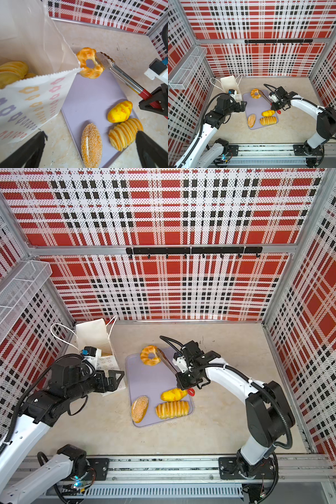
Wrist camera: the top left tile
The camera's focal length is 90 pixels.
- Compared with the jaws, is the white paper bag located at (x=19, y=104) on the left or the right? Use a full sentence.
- The white paper bag located at (x=19, y=104) is positioned to the gripper's left.
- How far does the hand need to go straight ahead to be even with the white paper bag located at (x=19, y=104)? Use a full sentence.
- The white paper bag located at (x=19, y=104) lies ahead of the gripper tips, along the gripper axis, by 7 mm.
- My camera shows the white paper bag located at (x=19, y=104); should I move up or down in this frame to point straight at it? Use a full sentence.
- Pointing the TCP at the white paper bag located at (x=19, y=104) means moving it in the image up.
